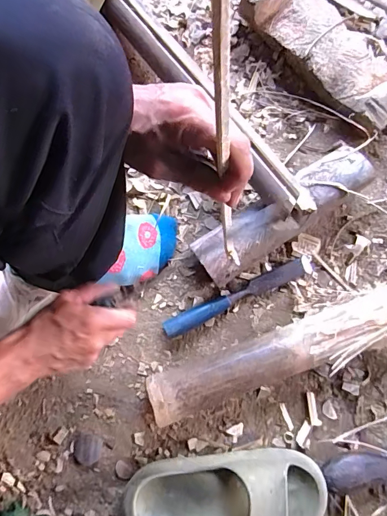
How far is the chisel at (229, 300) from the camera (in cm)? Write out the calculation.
Edges: (163, 333), (311, 263)
True size ~ 23.6 cm
Size in pixels = sqrt((311 - 163)**2 + (333 - 263)**2) = 164 px
Focal length ~ 400 px
Distance = focal length * true size / size in pixels = 400 * 23.6 / 164 = 57.6 cm
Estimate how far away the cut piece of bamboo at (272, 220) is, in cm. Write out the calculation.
Edges: (203, 268), (367, 159)
True size ~ 28.5 cm
Size in pixels = sqrt((367 - 203)**2 + (268 - 159)**2) = 197 px
Distance = focal length * true size / size in pixels = 400 * 28.5 / 197 = 57.9 cm
